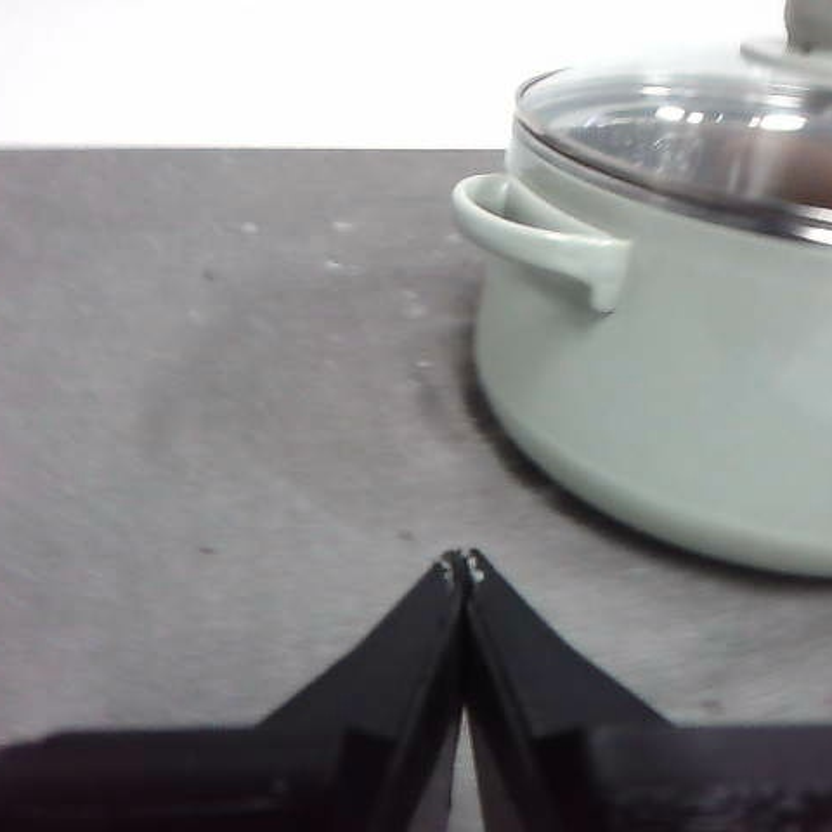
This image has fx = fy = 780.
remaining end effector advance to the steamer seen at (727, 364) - 0.12 m
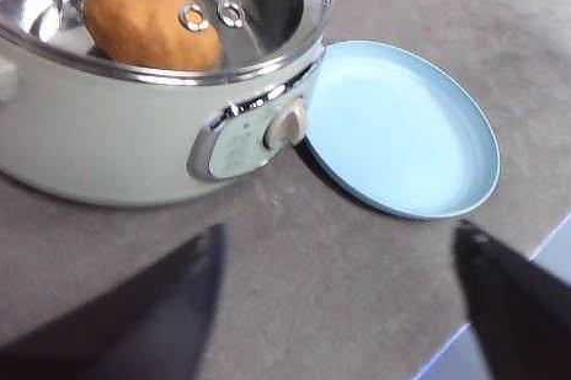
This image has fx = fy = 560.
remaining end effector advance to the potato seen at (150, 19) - 0.24 m
